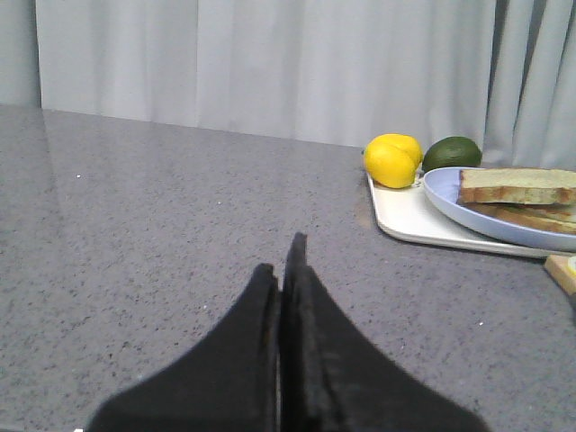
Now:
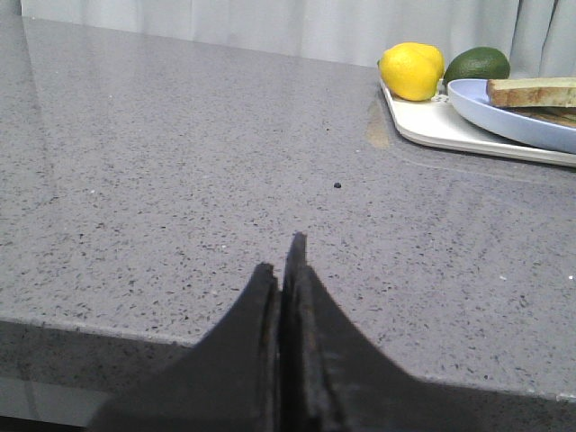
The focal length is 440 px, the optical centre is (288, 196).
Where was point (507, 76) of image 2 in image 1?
[478, 164]
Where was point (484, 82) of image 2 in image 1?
[457, 171]
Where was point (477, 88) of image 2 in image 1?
[451, 176]
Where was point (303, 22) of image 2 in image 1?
[296, 110]
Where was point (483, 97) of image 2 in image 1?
[457, 186]
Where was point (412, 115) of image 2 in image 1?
[393, 209]
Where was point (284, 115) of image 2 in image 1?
[279, 211]
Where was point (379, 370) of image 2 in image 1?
on the gripper
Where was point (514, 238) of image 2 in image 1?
[474, 341]
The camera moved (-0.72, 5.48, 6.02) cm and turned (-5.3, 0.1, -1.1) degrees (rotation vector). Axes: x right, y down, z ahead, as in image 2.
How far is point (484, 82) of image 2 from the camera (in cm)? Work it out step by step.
Same point in image 1: (457, 171)
Lens distortion: small
Without the rotation = (457, 171) rotated by (5.3, -0.1, 1.1) degrees = (459, 133)
Parallax in y = 133 − 82 = 51 px
Pixels from centre = 133 − 196 = -63 px
Depth = (focal length × move down − pixels from centre × move ahead) ÷ parallax = (440 × 5.48 − (-63) × 6.02) ÷ 51 = (2411.2 − (-379.26)) ÷ 51 = 2790.46 ÷ 51 = 54.7 cm
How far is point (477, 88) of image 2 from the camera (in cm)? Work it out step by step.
Same point in image 1: (451, 176)
Lens distortion: small
Without the rotation = (451, 176) rotated by (5.3, -0.1, 1.1) degrees = (452, 138)
Parallax in y = 138 − 88 = 50 px
Pixels from centre = 138 − 196 = -58 px
Depth = (focal length × move down − pixels from centre × move ahead) ÷ parallax = (440 × 5.48 − (-58) × 6.02) ÷ 50 = (2411.2 − (-349.16)) ÷ 50 = 2760.36 ÷ 50 = 55.2 cm
